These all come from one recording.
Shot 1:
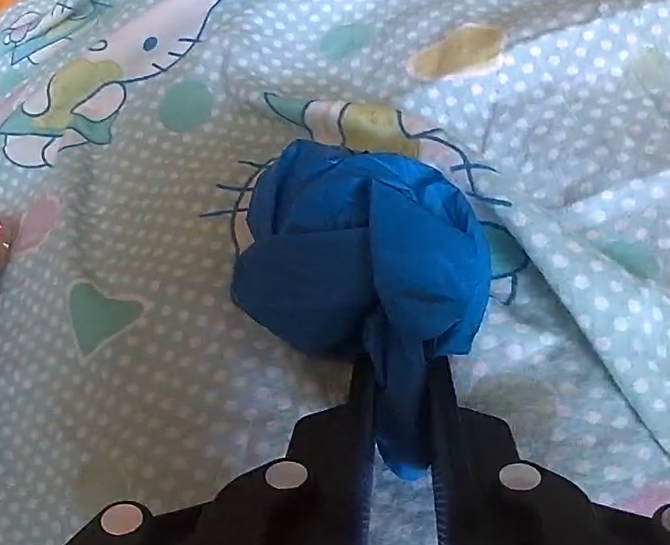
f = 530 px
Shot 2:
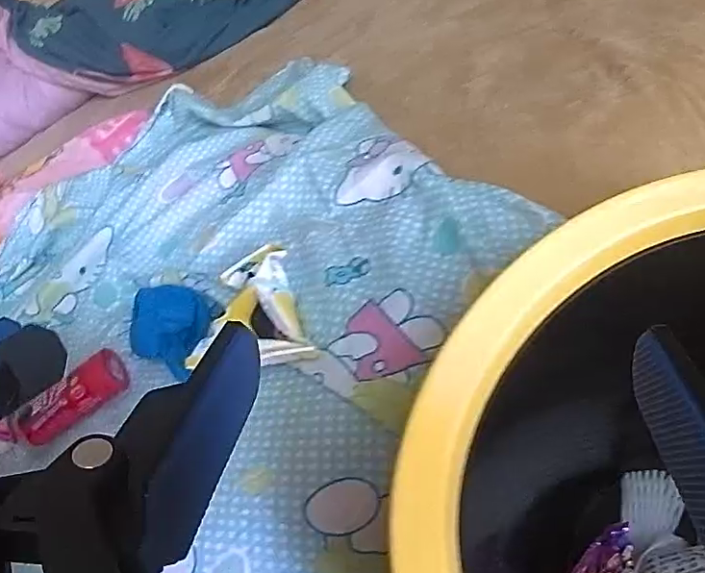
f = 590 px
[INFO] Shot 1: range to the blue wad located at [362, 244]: 116 millimetres.
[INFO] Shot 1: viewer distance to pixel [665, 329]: 110 millimetres.
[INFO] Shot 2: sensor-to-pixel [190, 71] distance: 908 millimetres.
